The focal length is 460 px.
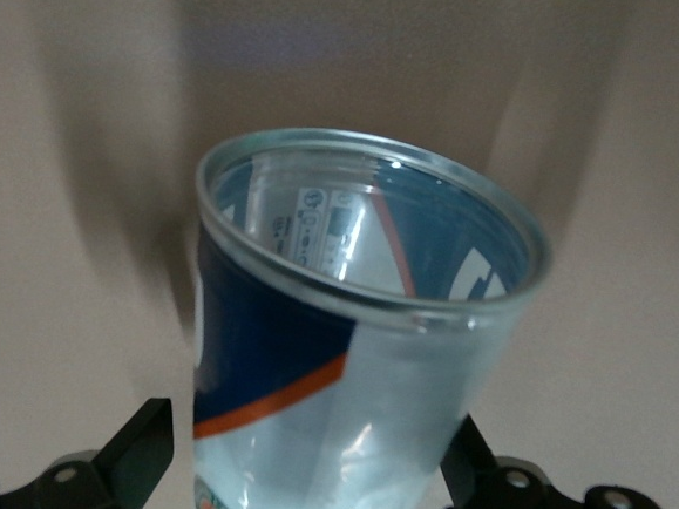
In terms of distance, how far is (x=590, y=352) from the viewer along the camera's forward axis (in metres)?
0.177

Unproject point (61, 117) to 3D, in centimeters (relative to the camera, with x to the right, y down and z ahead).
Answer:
(-7.8, -3.8, 12.6)

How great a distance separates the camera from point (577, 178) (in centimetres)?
13.8

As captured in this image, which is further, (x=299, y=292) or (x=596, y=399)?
(x=596, y=399)

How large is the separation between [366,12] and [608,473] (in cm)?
23.4

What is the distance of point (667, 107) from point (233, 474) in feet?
0.502

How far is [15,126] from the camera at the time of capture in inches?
5.00

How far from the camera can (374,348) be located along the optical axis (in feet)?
0.301

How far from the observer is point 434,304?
0.309ft

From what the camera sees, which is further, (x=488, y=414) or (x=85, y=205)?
(x=488, y=414)

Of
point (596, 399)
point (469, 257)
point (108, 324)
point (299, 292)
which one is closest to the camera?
point (299, 292)

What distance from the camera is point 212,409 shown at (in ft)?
0.358

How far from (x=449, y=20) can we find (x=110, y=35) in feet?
0.284

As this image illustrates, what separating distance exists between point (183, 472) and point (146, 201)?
143 millimetres

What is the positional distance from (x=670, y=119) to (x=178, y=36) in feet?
0.448

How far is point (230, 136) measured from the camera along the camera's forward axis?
0.130 m

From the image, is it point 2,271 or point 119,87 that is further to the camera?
point 2,271

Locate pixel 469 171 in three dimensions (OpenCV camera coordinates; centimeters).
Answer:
(3.8, -2.4, 13.2)

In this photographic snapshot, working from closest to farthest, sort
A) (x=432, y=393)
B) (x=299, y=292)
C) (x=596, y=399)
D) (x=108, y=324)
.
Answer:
(x=299, y=292)
(x=432, y=393)
(x=108, y=324)
(x=596, y=399)

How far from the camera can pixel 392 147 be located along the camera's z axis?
0.128 m

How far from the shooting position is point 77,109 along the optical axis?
0.409 feet

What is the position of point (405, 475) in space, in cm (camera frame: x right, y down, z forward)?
(1.7, 5.8, 11.8)

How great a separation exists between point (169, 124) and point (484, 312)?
99mm
